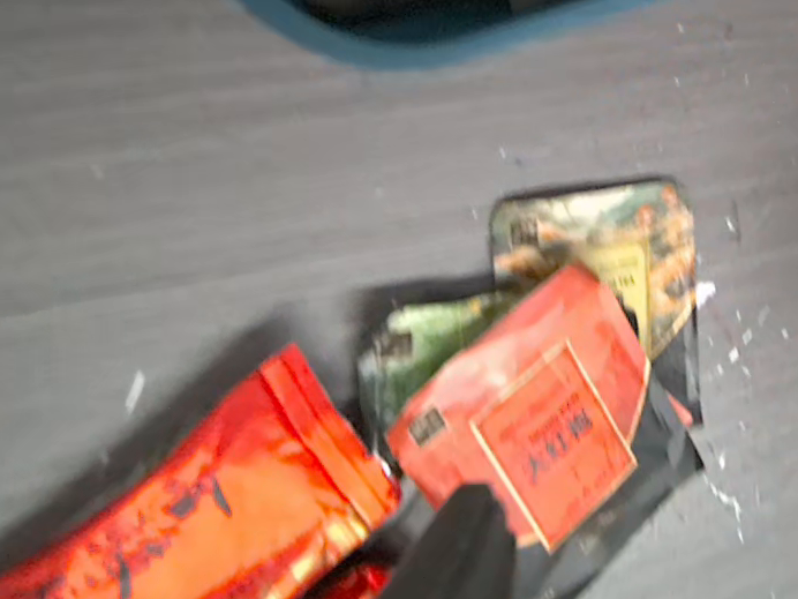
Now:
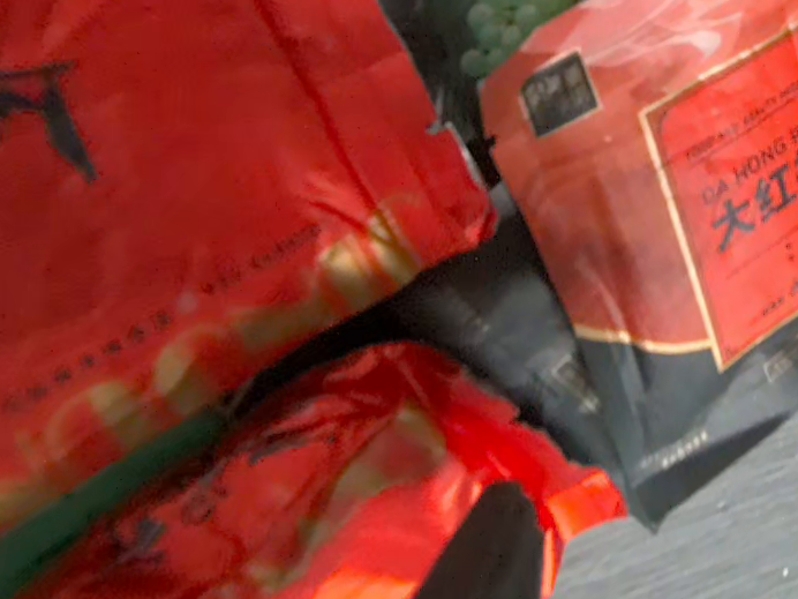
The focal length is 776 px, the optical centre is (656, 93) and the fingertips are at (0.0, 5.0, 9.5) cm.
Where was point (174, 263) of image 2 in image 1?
[266, 546]
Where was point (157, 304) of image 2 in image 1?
[260, 566]
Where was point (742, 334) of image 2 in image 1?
[558, 526]
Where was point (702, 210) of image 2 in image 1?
[515, 464]
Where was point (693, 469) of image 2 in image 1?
out of view
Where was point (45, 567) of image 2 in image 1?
out of view
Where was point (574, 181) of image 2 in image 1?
[442, 466]
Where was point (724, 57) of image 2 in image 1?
[511, 384]
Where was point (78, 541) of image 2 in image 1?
out of view
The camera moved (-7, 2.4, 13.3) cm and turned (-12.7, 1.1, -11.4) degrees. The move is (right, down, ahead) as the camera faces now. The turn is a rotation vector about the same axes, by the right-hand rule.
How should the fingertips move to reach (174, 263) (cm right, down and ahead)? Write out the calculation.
In image 1: (266, 546)
Lens distortion: small, but non-square pixels can throw off triangulation
Estimated depth: about 8.4 cm
Right of the camera = (x - centre x) * depth / focal length = (174 - 656) * 8.4 / 776 = -5.2 cm
Down from the camera = (y - centre y) * depth / focal length = (263 - 93) * 8.4 / 776 = 1.8 cm
Offset = (right, down, depth) - fingertips = (-5.2, 1.8, 8.4) - (0.0, 5.0, 9.5) = (-5.2, -3.2, -1.1) cm
Between the fingers? no
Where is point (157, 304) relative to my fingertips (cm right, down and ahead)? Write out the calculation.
In image 1: (260, 566)
Lens distortion: small
With the camera's turn undone = (260, 566) rotated by (12.7, -1.1, 11.4) degrees = (215, 281)
Disparity in x = 215 - 157 = 58 px
Pixels from centre = 215 - 656 = -441 px
Depth = (focal length * move right - pixels from centre * move ahead) / disparity = (776 * (-7) - (-441) * 13.3) / 58 = (-5432 - (-5865.3)) / 58 = 433.3 / 58 = 7.5 cm
Right of the camera: about -4.8 cm
Down from the camera: about 1.9 cm
Offset = (right, down, depth) - fingertips = (-4.8, 1.9, 7.5) - (0.0, 5.0, 9.5) = (-4.8, -3.1, -2.0) cm
Between the fingers? no
